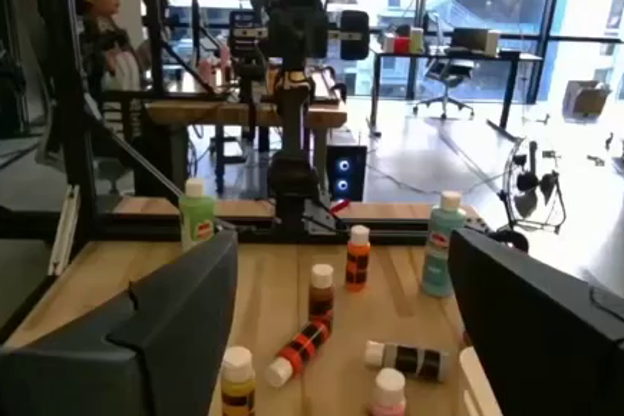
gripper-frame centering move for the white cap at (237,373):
8 centimetres left, then 28 centimetres down
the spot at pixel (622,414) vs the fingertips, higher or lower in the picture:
lower
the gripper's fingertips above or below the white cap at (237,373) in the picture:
above
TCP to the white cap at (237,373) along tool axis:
25 centimetres
